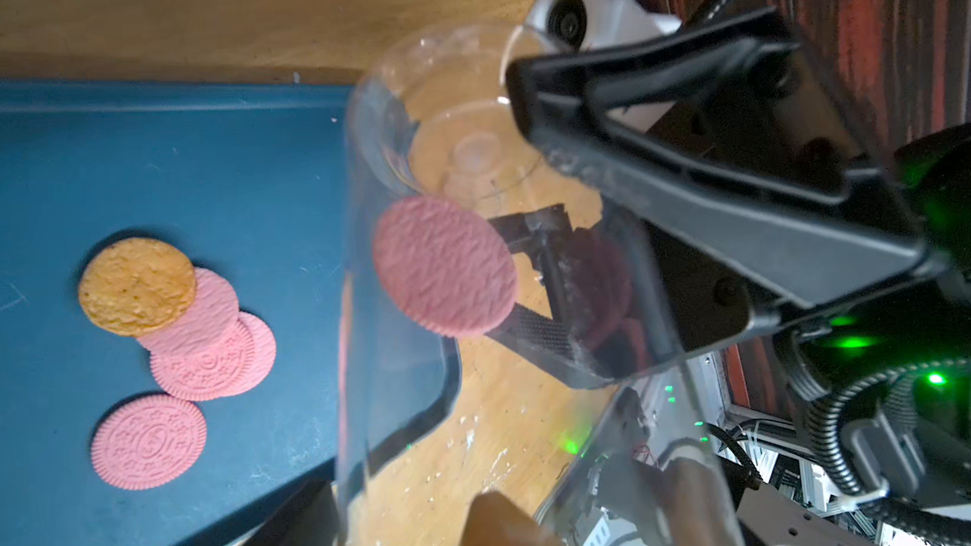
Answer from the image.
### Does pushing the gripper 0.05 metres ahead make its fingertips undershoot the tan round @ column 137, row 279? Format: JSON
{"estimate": true}

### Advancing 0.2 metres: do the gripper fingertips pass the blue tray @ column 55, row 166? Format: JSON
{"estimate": true}

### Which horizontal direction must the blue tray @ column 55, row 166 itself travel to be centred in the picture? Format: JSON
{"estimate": "right"}

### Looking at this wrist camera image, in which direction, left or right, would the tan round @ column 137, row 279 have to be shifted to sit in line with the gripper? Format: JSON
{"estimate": "right"}

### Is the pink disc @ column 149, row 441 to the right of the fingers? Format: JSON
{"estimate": false}

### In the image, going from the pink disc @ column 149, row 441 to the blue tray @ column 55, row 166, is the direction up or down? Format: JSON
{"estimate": "up"}

